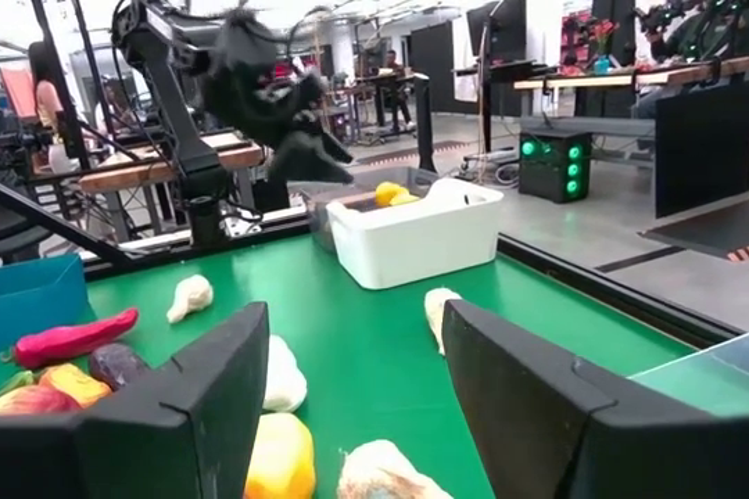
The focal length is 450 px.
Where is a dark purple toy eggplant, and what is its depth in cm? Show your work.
Location: (117, 366)
Edges: (96, 377), (134, 352)
Apparent size = √((134 - 96)² + (377 - 352)²) = 45 px
Real size ≈ 3.8 cm
Depth = focal length · real size / apparent size = 450 · 3.8 / 45 = 38.0 cm
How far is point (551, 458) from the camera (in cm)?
6.5
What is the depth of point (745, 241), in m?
2.244
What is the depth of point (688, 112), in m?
2.526
